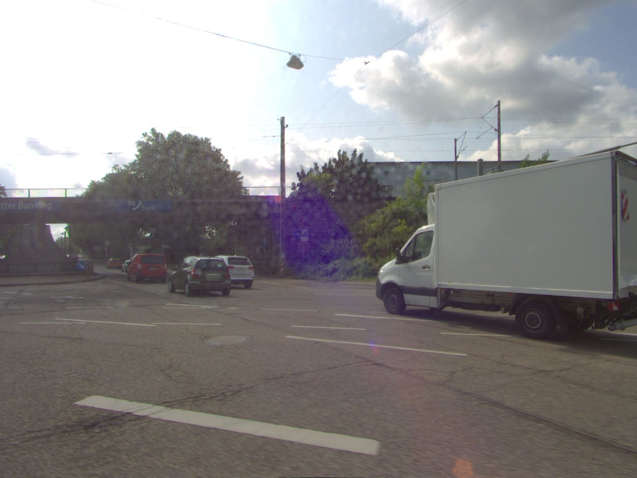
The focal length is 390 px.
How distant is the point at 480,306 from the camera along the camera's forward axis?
28.1 feet

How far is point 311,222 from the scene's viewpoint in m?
34.1

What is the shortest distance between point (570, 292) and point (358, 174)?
46355 mm

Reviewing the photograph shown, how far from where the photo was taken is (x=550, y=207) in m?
6.88

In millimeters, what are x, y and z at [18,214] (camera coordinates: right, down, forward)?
(-26337, -2068, 34308)

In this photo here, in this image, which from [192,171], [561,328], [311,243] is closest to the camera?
[561,328]

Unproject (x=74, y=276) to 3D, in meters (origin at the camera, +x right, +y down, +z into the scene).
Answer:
(-21.41, 3.16, 34.26)

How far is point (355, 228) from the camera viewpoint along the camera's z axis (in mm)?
30595

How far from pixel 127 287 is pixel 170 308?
46.4 feet

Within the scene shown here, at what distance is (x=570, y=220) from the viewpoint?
6.62 metres

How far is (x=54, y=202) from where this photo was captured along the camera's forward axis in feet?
116

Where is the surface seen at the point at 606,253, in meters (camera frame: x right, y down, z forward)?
(4.54, 0.22, 6.16)

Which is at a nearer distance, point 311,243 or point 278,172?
point 278,172

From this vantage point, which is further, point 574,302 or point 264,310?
point 264,310

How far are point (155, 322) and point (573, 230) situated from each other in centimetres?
889

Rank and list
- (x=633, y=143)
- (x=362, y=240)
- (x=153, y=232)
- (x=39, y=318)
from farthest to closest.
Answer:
(x=153, y=232)
(x=362, y=240)
(x=633, y=143)
(x=39, y=318)

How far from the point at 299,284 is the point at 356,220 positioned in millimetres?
10788

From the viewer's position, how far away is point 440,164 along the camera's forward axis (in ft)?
197

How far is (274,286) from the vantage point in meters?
24.3

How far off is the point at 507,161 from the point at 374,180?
67.0 feet

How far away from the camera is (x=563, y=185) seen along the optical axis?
6734mm

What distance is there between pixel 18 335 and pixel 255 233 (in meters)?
28.4

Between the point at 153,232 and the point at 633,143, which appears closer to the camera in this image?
the point at 633,143
